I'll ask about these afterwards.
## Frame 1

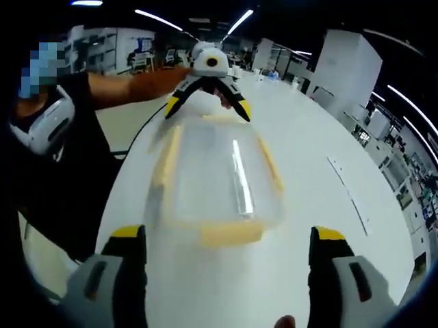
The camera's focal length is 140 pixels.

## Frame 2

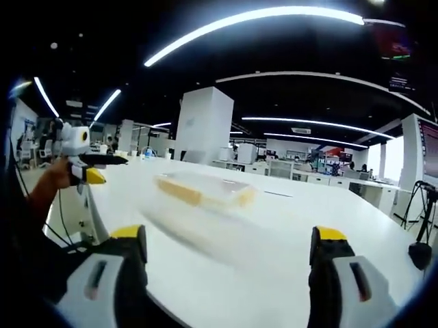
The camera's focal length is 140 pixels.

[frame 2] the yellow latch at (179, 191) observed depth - 23.6 centimetres.
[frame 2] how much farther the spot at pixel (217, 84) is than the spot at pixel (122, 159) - 289.2 centimetres.
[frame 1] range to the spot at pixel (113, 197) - 18.9 centimetres.
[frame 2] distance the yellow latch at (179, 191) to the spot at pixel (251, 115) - 515.3 centimetres.
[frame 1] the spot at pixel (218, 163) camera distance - 29.2 centimetres.
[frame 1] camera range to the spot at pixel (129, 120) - 177.6 centimetres.
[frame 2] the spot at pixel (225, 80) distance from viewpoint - 299.2 centimetres.
